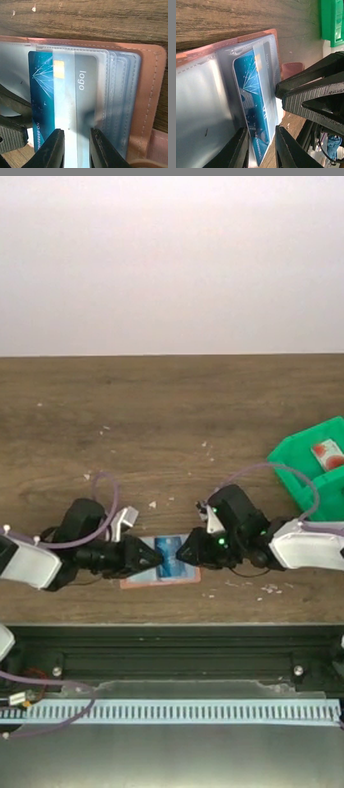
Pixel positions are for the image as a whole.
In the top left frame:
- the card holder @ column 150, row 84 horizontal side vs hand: right
